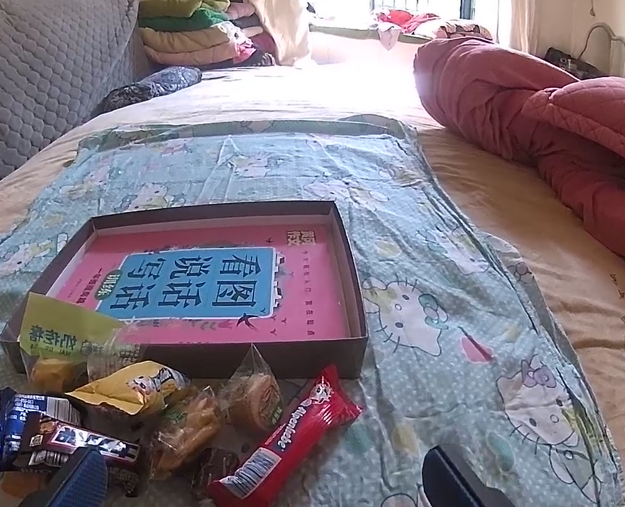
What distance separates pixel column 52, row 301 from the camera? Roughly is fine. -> 220 millimeters
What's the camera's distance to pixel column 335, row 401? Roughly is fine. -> 222 millimeters
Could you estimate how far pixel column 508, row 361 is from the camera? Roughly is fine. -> 279 millimeters
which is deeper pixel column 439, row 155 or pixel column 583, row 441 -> pixel column 439, row 155
